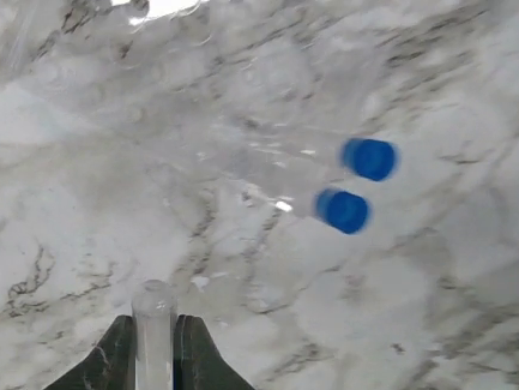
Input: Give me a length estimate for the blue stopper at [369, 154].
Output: Best guess, 0.017 metres.
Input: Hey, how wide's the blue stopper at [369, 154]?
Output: 0.012 metres wide.
